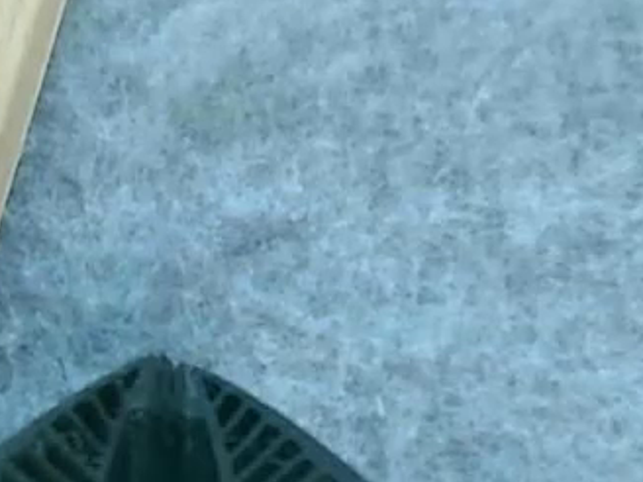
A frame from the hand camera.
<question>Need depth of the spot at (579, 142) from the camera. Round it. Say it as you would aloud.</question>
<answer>Fourteen centimetres</answer>
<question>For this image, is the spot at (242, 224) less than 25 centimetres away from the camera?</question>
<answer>Yes</answer>
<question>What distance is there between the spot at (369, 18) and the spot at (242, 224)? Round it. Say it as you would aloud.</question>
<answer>Four centimetres</answer>
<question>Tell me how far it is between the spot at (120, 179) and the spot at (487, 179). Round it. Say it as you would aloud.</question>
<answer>Six centimetres</answer>
